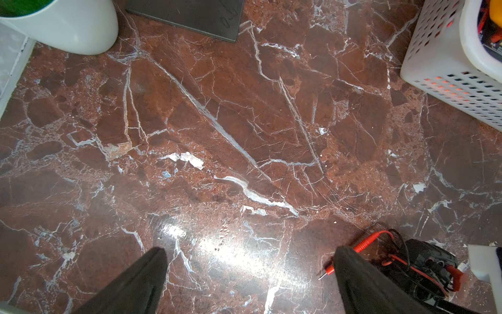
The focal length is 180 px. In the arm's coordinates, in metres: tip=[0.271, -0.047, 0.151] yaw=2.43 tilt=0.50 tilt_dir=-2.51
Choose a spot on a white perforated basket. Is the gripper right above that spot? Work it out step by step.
White perforated basket: at (448, 66)
Spot straight below the gripper: (236, 198)
Error right in the picture ≈ 0.224 m
Error up in the picture ≈ 0.143 m
Picture right, in the arm's axes = (cos(yaw), sin(yaw)) = (cos(2.43), sin(2.43)) = (-0.757, 0.653)
Picture up, in the arm's axes = (-sin(yaw), cos(yaw)) = (-0.653, -0.757)
Move = error right · picture right + error up · picture up = 0.224 · (-0.757, 0.653) + 0.143 · (-0.653, -0.757) = (-0.263, 0.038) m
New position = tip + move = (0.271, -0.047) + (-0.263, 0.038) = (0.008, -0.009) m
Distance to move = √((-0.263)² + 0.038²) = 0.266 m
Lined up (within 0.02 m)? 0.266 ≥ 0.02, so no
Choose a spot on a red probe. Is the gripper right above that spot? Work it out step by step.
Red probe: at (363, 244)
Spot straight below the gripper: (236, 198)
Error right in the picture ≈ 0.177 m
Error up in the picture ≈ -0.064 m
Picture right, in the arm's axes = (cos(yaw), sin(yaw)) = (cos(2.43), sin(2.43)) = (-0.757, 0.653)
Picture up, in the arm's axes = (-sin(yaw), cos(yaw)) = (-0.653, -0.757)
Move = error right · picture right + error up · picture up = 0.177 · (-0.757, 0.653) + (-0.064) · (-0.653, -0.757) = (-0.092, 0.164) m
New position = tip + move = (0.271, -0.047) + (-0.092, 0.164) = (0.179, 0.117) m
Distance to move = √((-0.092)² + 0.164²) = 0.188 m
Lined up (within 0.02 m)? 0.188 ≥ 0.02, so no
